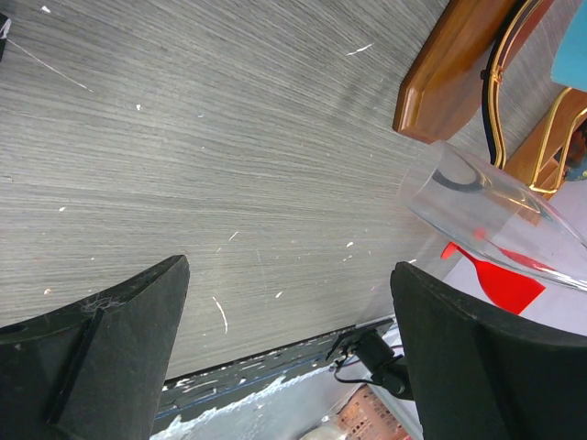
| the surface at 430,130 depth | 35.7 centimetres |
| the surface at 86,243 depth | 22.4 centimetres |
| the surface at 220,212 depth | 27.7 centimetres |
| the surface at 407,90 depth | 30.6 centimetres |
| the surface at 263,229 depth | 32.3 centimetres |
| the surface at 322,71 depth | 25.0 centimetres |
